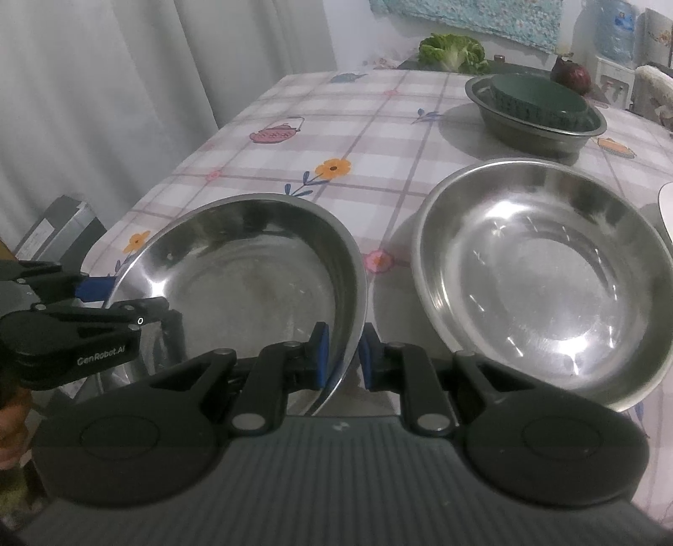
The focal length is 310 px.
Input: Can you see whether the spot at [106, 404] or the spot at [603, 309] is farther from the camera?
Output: As for the spot at [106, 404] and the spot at [603, 309], the farther away is the spot at [603, 309].
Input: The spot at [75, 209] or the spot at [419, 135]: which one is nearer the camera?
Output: Comparing the spot at [75, 209] and the spot at [419, 135], the smaller distance from the camera belongs to the spot at [419, 135].
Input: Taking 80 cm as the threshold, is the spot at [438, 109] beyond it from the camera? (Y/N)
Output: N
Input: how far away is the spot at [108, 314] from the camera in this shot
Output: The spot at [108, 314] sits 13.7 cm from the camera.
